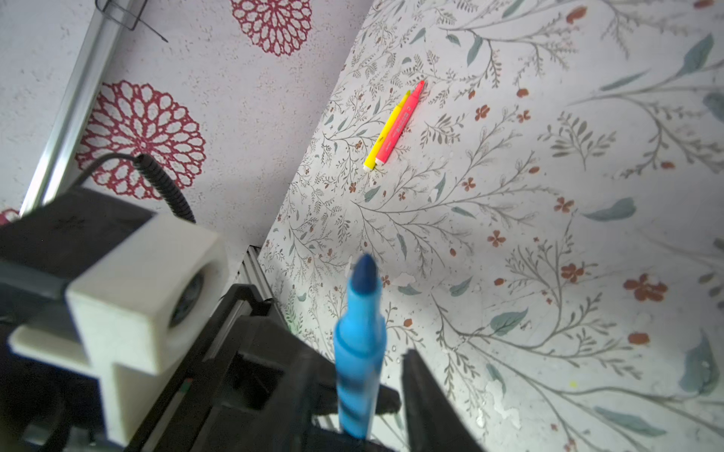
Suppose someone stood far beyond both objects, looking straight back toward the camera. Which would be farther from them, the blue pen at (360,333) or the yellow pen at (368,167)?
The blue pen.
By the rule that equal-sized things look smaller with distance, which of two equal-sized objects at these positions would seem smallest, the pink pen at (413,99) or the blue pen at (360,333)?
The pink pen.
